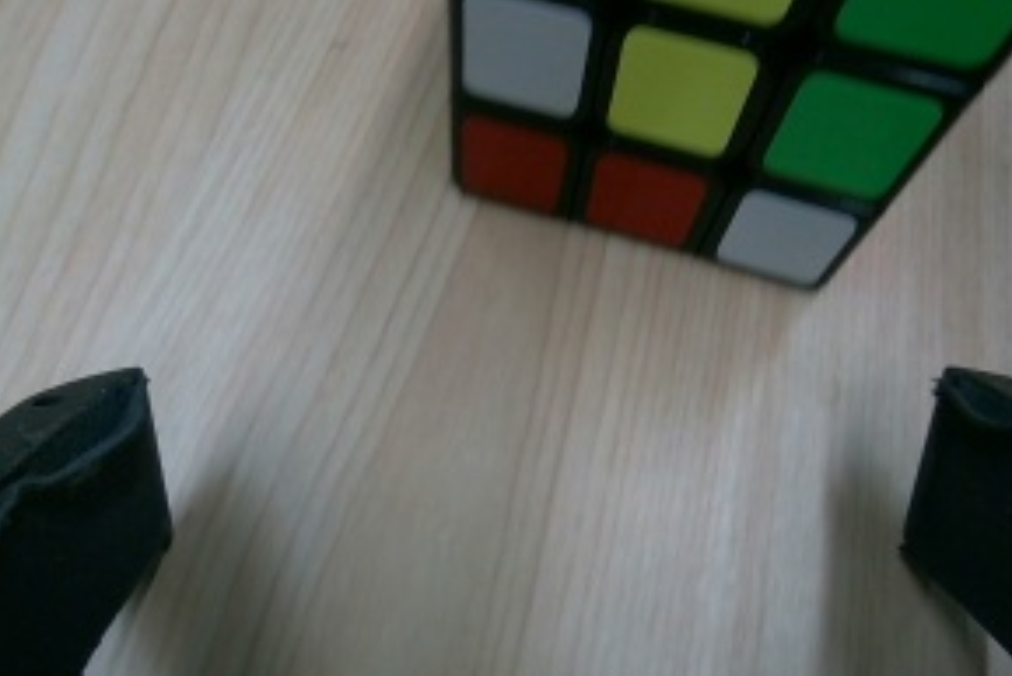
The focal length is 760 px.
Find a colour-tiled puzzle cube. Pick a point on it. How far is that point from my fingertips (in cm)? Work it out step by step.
Where the fingertips would meet: at (551, 430), depth ≈ 11.2 cm
Colour-tiled puzzle cube: at (716, 127), depth ≈ 9.1 cm
Ahead = object depth - fingertip depth = 9.1 - 11.2 = -2.1 cm
Right of the fingertips ≈ 1.8 cm
Down from the fingertips ≈ -3.7 cm
Straight-line distance = √(ahead² + right² + down²) = √((-2.1)² + 1.8² + (-3.7)²) = 4.6 cm
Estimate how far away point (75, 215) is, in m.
0.114
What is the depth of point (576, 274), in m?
0.110
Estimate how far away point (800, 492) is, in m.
0.098
